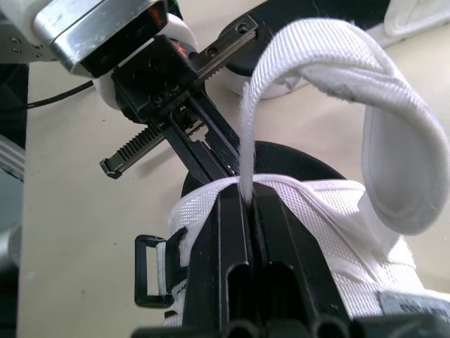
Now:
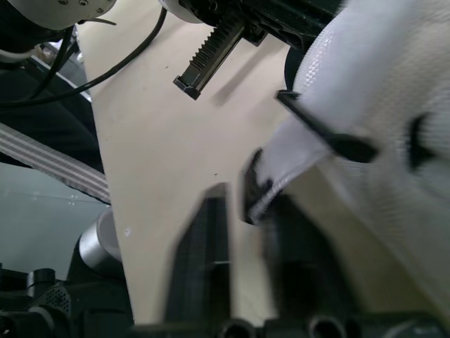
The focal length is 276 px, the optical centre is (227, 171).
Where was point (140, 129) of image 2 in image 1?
[66, 174]
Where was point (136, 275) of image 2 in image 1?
[29, 316]
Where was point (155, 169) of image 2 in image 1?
[69, 219]
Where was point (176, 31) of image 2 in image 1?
hidden
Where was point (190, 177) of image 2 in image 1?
[96, 238]
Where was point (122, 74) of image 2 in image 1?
[63, 108]
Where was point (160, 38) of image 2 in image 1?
hidden
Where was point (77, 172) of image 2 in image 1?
[5, 151]
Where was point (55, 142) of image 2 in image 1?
out of view
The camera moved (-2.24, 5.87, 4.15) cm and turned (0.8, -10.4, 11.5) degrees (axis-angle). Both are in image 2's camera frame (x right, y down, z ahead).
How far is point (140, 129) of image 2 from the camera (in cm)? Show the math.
Match in image 1: (66, 174)
Lens distortion: small
Without the rotation = (66, 174) rotated by (-0.8, 10.4, -11.5) degrees = (131, 202)
Disparity in y = 202 - 129 = 73 px
Pixels from centre = 202 - 171 = 31 px
Depth = (focal length * move down - pixels from centre * move ahead) / disparity = (276 * 5.87 - 31 * 4.15) / 73 = (1620.12 - 128.65) / 73 = 1491.47 / 73 = 20.4 cm
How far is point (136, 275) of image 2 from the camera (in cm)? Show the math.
Match in image 1: (29, 316)
Lens distortion: small
Without the rotation = (29, 316) rotated by (-0.8, 10.4, -11.5) degrees = (124, 336)
Disparity in y = 336 - 275 = 61 px
Pixels from centre = 336 - 171 = 165 px
Depth = (focal length * move down - pixels from centre * move ahead) / disparity = (276 * 5.87 - 165 * 4.15) / 61 = (1620.12 - 684.75) / 61 = 935.37 / 61 = 15.3 cm
